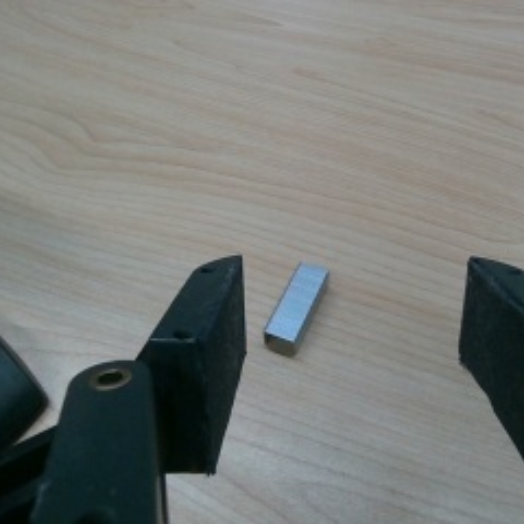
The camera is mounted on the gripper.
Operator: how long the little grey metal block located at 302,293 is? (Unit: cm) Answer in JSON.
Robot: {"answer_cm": 3.7}
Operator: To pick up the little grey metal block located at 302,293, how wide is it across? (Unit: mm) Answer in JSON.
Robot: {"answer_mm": 13}
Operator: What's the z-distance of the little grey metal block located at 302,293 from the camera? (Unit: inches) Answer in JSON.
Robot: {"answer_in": 7.2}
